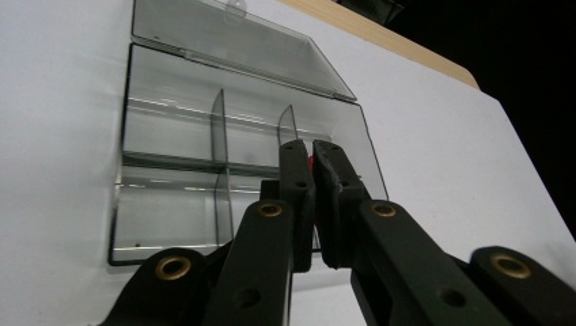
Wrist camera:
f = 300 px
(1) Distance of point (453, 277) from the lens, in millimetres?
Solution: Looks like 53 mm.
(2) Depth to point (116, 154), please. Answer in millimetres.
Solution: I'd estimate 182 mm.
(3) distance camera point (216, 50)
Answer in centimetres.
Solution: Somewhere near 21.8 cm.
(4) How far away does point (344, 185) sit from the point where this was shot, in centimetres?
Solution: Point (344, 185) sits about 8.5 cm away.
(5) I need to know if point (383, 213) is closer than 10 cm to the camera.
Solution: yes
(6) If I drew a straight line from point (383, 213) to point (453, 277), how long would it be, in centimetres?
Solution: They're about 2.2 cm apart.
